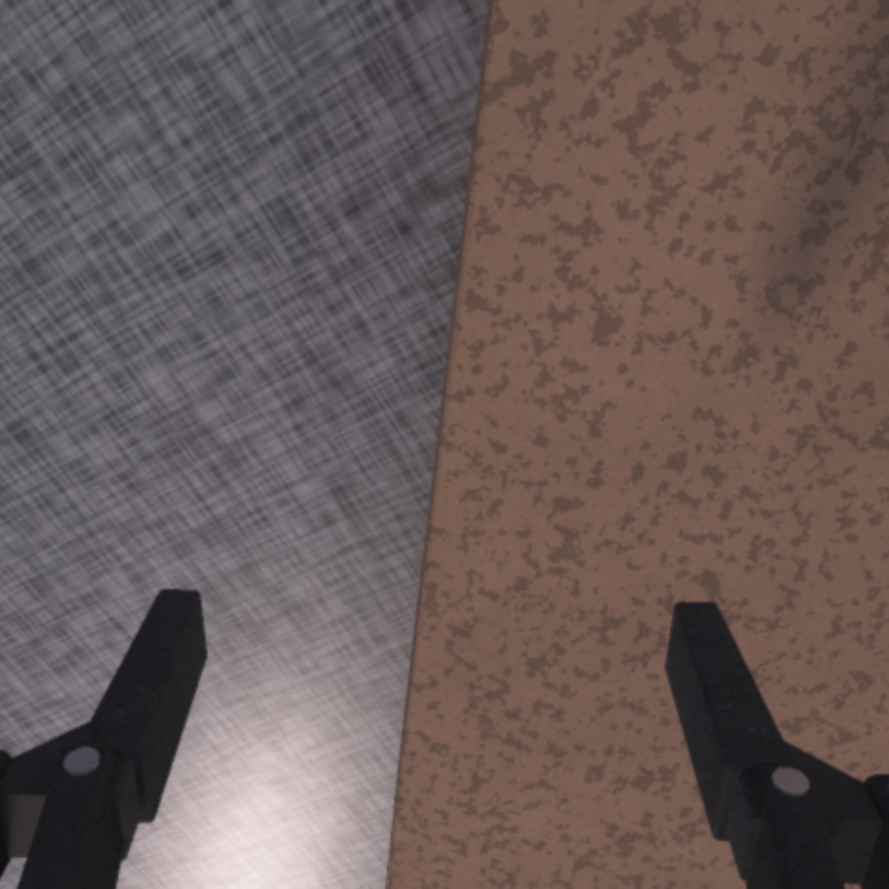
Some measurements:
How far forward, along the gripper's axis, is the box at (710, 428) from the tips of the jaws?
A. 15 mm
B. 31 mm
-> B.
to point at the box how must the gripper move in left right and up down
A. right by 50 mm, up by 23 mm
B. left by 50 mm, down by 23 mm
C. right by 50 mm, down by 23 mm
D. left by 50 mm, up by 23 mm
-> A.
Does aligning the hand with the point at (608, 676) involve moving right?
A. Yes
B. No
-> A.
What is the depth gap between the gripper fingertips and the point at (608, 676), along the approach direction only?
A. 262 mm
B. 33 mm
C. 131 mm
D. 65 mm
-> B.
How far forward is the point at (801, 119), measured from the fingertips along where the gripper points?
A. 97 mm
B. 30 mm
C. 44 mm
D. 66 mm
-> B.
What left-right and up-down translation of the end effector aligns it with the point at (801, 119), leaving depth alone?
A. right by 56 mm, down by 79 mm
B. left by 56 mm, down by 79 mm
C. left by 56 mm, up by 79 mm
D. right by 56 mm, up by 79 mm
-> D.
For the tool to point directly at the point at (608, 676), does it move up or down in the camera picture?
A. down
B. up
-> A.
